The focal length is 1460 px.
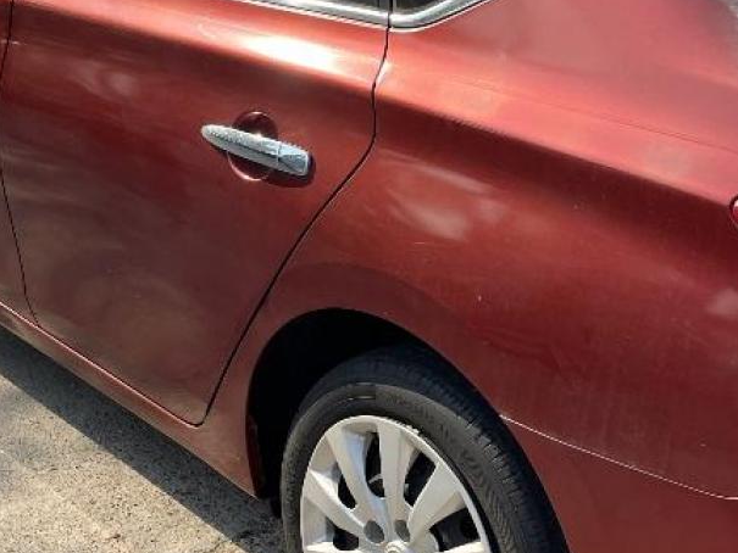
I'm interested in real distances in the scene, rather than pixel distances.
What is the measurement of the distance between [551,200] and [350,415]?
623 mm

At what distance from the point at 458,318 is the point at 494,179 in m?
0.21

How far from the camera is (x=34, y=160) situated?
309 cm

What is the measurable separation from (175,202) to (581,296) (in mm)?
987

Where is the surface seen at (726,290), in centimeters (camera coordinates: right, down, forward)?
(45, 2, 179)

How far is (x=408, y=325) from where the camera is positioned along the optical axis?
2235 mm

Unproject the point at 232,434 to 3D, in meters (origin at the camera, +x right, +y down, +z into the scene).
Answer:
(-0.25, 0.30, 2.77)

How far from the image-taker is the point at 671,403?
1.87 m

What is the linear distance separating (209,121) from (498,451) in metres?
0.82

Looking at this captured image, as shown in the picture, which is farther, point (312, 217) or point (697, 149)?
point (312, 217)

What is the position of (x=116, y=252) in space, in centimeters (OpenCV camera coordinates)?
(-48, -4, 292)

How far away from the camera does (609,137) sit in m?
1.95

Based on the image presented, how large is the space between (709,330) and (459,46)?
65cm

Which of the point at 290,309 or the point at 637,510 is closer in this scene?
the point at 637,510

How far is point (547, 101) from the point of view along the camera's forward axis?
2050mm

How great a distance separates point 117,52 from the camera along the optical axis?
9.27 feet

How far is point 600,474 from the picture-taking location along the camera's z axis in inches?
78.2

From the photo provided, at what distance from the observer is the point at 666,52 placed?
1.96 metres

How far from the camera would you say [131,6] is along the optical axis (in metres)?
2.83

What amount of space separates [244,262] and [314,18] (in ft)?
1.41

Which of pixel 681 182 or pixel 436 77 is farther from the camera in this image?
pixel 436 77
